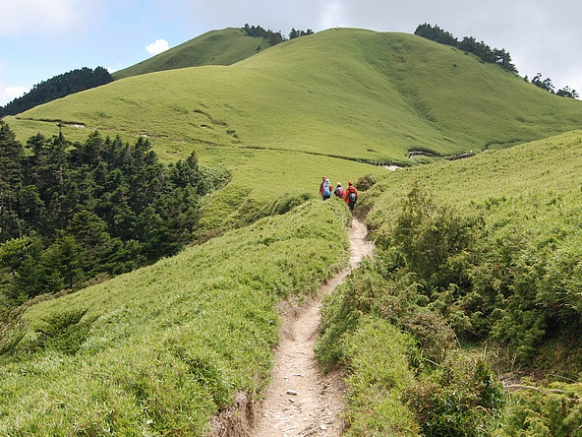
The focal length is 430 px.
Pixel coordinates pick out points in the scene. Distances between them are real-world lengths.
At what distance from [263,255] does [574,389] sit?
14.6m

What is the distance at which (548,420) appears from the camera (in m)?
5.72

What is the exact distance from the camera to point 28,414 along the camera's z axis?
7308 mm

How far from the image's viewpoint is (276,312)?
1434 cm

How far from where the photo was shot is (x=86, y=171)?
75.3 meters

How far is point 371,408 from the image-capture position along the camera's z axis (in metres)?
8.02

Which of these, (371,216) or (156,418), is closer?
(156,418)

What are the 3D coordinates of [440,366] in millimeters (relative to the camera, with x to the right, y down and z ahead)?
(3045, 2997, 8635)

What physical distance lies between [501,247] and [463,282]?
1.51 metres

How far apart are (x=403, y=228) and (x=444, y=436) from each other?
8.73 m

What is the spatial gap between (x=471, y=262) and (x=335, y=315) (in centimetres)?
426

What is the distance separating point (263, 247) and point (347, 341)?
1139cm

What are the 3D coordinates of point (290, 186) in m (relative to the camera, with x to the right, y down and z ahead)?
(0.00, -5.00, 67.37)

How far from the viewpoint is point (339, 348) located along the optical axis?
10976 millimetres

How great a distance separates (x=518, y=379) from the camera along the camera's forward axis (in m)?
8.37

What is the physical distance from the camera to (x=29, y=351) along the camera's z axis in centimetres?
1546

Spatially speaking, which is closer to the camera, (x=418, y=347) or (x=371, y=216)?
(x=418, y=347)

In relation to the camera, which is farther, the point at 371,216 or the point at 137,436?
the point at 371,216

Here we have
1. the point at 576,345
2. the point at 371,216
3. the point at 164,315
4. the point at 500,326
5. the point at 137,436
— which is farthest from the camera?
the point at 371,216

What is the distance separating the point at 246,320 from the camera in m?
12.5

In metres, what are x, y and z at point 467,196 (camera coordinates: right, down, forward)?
(9.53, -1.19, 22.79)

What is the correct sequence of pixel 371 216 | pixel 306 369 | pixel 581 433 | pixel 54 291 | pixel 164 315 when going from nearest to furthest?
pixel 581 433
pixel 306 369
pixel 164 315
pixel 371 216
pixel 54 291

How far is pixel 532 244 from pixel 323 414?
6.89 meters
